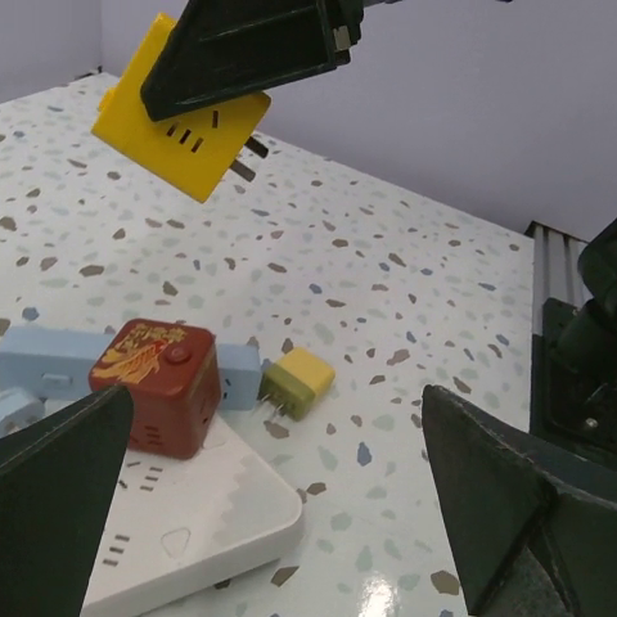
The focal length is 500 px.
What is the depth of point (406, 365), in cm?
44.8
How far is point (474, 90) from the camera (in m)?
0.650
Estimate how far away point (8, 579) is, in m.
0.085
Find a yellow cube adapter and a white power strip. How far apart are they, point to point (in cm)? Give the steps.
Yellow cube adapter: at (298, 378), depth ≈ 37.1 cm
White power strip: at (205, 519), depth ≈ 26.4 cm
Offset across the image ≈ 7.8 cm
Depth offset = 37.1 − 26.4 = 10.7 cm
Distance = √(offset across the image² + depth offset²) = √(7.8² + 10.7²) = 13.2 cm
